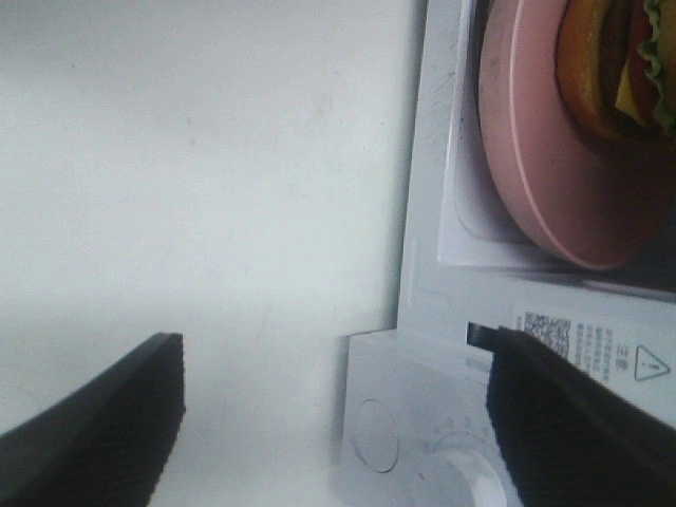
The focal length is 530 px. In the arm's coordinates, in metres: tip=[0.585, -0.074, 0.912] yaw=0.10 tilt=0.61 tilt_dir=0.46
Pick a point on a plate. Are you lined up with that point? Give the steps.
Plate: pixel (539, 181)
Going straight down, the gripper lands at: (143, 251)
Offset right in the image ~ 0.213 m
Offset up in the image ~ 0.032 m
Image right, in the arm's axes = (cos(yaw), sin(yaw)) = (cos(0.10), sin(0.10)) = (0.995, 0.100)
Image up, in the arm's axes = (-sin(yaw), cos(yaw)) = (-0.100, 0.995)
Move = offset right * image right + offset up * image up = 0.213 * (0.995, 0.100) + 0.032 * (-0.100, 0.995) = (0.209, 0.053) m
Target = tip + move = (0.585, -0.074) + (0.209, 0.053) = (0.794, -0.021) m
Length of the move = sqrt(0.209**2 + 0.053**2) = 0.216 m
Lined up (within 0.02 m)? 0.216 >= 0.02, so no
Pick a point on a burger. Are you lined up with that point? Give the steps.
Burger: pixel (618, 62)
Going straight down, the gripper lands at: (143, 251)
Offset right in the image ~ 0.251 m
Offset up in the image ~ 0.100 m
Image right, in the arm's axes = (cos(yaw), sin(yaw)) = (cos(0.10), sin(0.10)) = (0.995, 0.100)
Image up, in the arm's axes = (-sin(yaw), cos(yaw)) = (-0.100, 0.995)
Move = offset right * image right + offset up * image up = 0.251 * (0.995, 0.100) + 0.100 * (-0.100, 0.995) = (0.240, 0.125) m
Target = tip + move = (0.585, -0.074) + (0.240, 0.125) = (0.825, 0.051) m
Length of the move = sqrt(0.240**2 + 0.125**2) = 0.271 m
Lined up (within 0.02 m)? 0.271 >= 0.02, so no
